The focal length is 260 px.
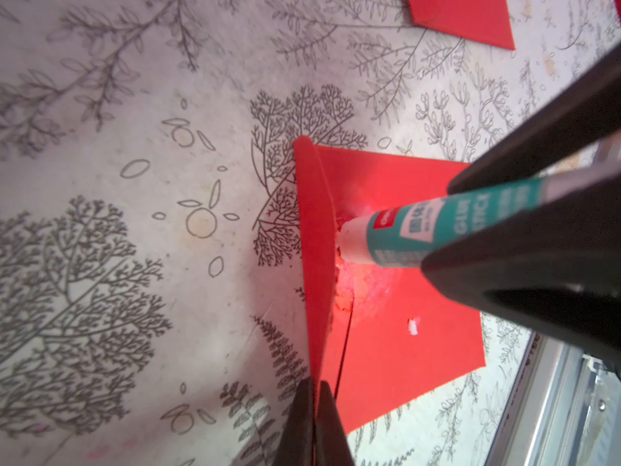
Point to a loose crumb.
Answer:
(412, 326)

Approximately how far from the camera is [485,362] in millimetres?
148

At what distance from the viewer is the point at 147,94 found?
0.260 ft

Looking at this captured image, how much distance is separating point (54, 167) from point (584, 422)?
13.88 inches

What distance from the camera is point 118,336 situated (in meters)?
0.072

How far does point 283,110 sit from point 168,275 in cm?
6.6

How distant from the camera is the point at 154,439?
0.242 feet

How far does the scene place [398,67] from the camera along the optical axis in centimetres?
12.6

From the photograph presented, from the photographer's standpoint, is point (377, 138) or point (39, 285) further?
point (377, 138)

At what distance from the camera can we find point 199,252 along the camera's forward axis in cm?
8.2

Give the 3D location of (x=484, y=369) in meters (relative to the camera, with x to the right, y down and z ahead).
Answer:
(0.103, 0.076, 0.147)

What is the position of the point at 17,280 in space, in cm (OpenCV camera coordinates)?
(-7.0, 1.1, 6.5)

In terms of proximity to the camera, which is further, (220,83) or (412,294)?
(412,294)

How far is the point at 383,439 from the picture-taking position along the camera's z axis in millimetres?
110

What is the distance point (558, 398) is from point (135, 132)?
0.961 ft

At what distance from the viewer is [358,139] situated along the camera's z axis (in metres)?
0.113

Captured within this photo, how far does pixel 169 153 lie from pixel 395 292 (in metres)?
0.098

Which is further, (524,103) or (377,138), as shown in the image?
(524,103)
